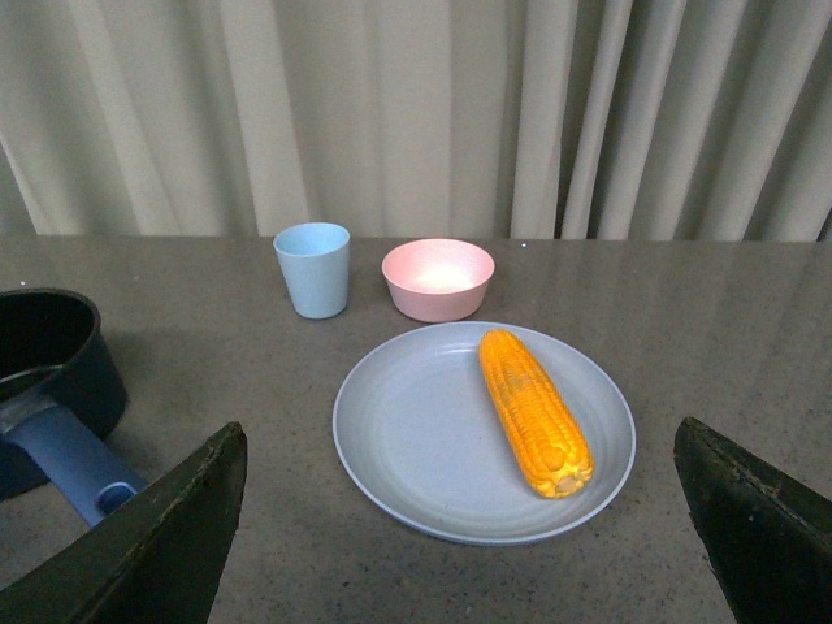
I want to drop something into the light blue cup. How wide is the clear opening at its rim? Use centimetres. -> Approximately 7 cm.
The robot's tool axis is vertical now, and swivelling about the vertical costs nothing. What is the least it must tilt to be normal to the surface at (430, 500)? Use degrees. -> Approximately 4°.
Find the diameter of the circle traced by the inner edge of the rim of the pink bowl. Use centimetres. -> Approximately 11 cm.
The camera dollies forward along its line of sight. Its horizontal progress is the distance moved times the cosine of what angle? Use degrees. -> Approximately 33°.
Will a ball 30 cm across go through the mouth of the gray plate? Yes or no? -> No.
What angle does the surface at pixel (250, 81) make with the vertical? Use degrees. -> Approximately 3°.
